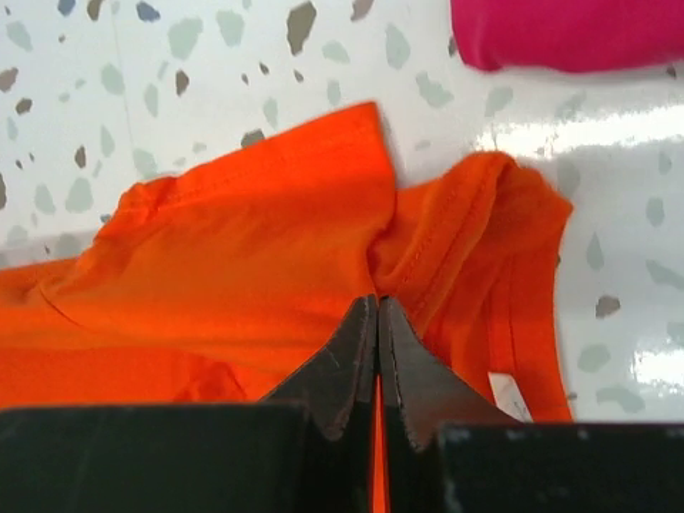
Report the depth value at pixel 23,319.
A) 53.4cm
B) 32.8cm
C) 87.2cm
B
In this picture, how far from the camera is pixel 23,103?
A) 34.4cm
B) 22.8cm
A
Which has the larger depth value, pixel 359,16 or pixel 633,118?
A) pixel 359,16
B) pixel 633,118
A
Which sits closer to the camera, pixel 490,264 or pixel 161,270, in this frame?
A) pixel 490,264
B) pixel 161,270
A
